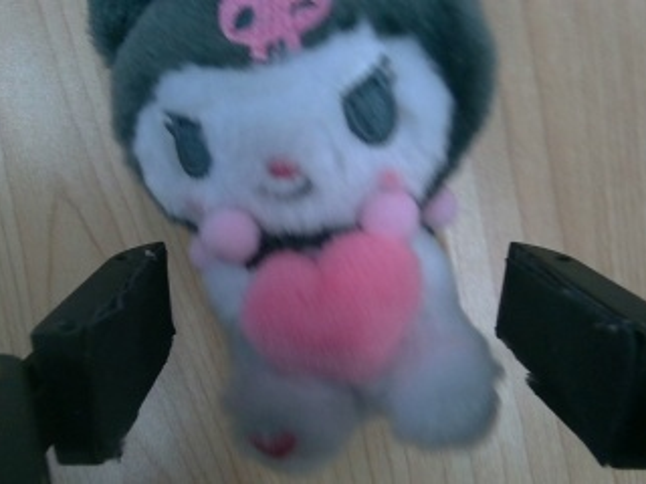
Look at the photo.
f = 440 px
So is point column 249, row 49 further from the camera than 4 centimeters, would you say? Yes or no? yes
